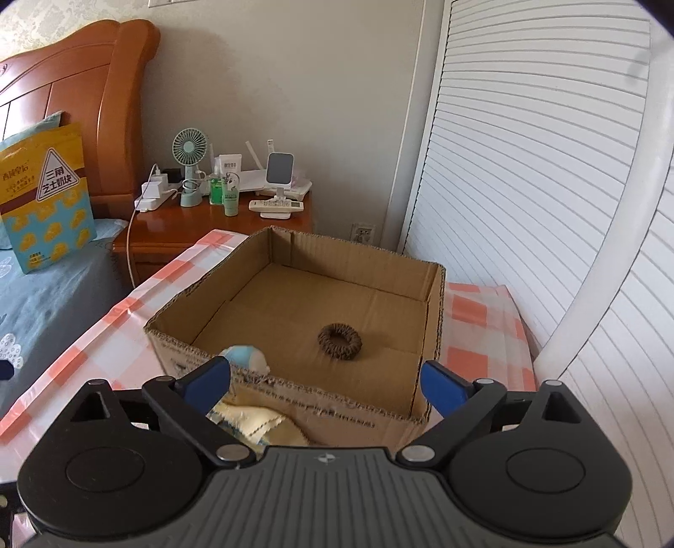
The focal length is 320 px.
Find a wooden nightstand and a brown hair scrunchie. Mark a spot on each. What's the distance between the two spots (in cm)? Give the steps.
Wooden nightstand: at (162, 232), depth ≈ 65.3 cm
Brown hair scrunchie: at (338, 350), depth ≈ 31.6 cm
Offset across the image ≈ 44.1 cm
Depth offset = 65.3 - 31.6 = 33.7 cm
Distance = sqrt(offset across the image^2 + depth offset^2) = sqrt(44.1^2 + 33.7^2) = 55.5 cm
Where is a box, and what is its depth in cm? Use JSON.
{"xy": [286, 284], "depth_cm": 43.3}
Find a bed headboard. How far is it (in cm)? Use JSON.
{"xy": [110, 71], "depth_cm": 55.4}
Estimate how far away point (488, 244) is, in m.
0.57
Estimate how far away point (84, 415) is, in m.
0.06
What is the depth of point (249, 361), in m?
0.26
